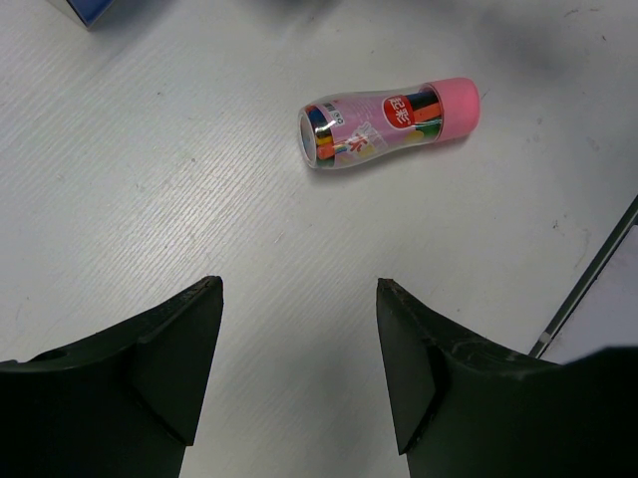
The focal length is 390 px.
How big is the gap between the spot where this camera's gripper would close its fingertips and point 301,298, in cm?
13.6

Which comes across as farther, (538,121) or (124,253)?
(538,121)

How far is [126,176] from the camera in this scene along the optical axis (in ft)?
0.895

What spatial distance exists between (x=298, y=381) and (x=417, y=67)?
10.17 inches

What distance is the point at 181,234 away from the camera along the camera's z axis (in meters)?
0.275

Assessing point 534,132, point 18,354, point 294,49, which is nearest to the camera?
point 18,354

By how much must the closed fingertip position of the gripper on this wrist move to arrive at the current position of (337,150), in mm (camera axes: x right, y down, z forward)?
(22, -77, 106)

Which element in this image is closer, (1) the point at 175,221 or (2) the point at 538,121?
(1) the point at 175,221

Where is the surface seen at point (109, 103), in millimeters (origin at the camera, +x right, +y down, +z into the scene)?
(-143, -99, 275)

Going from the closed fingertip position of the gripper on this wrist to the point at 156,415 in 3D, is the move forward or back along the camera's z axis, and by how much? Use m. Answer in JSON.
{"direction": "back", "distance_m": 0.061}

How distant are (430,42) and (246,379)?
0.296 meters

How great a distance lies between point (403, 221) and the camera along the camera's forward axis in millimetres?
298

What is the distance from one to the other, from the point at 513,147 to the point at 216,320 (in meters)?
0.284

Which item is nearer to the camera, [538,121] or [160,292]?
[160,292]

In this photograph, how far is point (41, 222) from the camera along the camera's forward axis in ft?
0.863

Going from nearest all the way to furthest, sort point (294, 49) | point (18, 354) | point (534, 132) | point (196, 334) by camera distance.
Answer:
point (196, 334) < point (18, 354) < point (294, 49) < point (534, 132)

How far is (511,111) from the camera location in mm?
318

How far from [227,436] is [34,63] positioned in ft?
0.961

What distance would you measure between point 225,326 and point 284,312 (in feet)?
0.139

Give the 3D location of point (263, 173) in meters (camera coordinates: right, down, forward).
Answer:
(-0.035, -0.051, 0.286)

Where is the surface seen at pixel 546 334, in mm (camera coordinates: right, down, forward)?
(186, 72, 307)

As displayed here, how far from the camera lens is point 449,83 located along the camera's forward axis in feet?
0.889

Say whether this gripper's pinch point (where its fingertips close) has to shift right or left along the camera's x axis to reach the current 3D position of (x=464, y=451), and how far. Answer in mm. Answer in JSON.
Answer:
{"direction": "right", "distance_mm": 32}

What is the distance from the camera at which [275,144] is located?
0.949 feet

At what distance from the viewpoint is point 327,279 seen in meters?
0.287

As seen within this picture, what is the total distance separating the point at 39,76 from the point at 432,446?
0.327m

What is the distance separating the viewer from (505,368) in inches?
2.52
